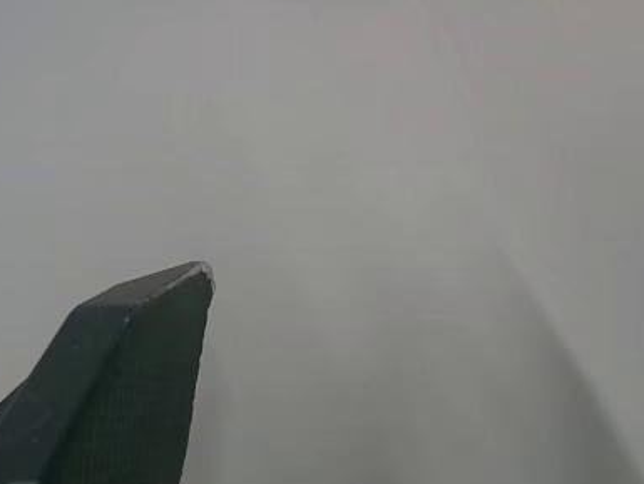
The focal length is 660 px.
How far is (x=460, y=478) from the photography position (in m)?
0.120

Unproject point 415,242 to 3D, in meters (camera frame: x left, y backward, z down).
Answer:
(-0.021, -0.150, 0.000)

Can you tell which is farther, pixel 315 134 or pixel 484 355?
pixel 315 134

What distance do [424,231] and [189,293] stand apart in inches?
2.85

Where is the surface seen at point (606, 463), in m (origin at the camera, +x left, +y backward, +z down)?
(-0.052, -0.118, 0.040)

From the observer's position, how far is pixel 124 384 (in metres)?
0.070

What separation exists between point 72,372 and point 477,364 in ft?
0.284

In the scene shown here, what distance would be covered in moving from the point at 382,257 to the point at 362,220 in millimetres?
12

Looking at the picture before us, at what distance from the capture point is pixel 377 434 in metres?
0.125

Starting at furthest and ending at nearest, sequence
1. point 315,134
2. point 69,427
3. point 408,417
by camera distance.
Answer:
point 315,134 → point 408,417 → point 69,427

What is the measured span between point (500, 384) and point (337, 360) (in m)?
0.033

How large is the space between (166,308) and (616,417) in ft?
0.288

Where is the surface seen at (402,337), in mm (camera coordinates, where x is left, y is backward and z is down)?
(-17, -137, 20)

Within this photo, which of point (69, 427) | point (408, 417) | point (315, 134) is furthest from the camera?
point (315, 134)

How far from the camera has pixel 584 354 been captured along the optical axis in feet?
0.425

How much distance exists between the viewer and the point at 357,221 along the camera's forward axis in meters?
0.155

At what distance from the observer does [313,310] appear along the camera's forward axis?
141 millimetres

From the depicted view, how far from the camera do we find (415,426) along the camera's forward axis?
0.126m

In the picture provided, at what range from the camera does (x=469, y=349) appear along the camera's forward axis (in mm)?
134

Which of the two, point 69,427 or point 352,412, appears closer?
point 69,427

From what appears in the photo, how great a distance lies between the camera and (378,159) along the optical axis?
6.51 inches
